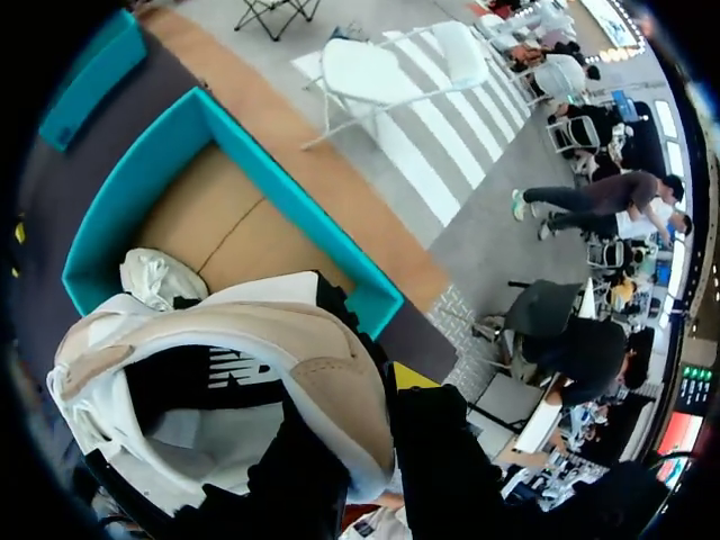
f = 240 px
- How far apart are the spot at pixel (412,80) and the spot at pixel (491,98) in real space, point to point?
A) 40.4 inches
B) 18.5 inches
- A)
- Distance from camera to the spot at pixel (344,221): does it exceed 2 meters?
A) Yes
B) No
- B)
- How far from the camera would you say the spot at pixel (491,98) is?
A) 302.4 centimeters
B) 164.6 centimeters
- B)
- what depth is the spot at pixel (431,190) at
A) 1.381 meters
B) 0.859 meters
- A)
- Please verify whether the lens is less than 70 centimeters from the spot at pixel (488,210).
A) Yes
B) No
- B)
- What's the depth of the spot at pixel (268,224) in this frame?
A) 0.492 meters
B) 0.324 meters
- B)
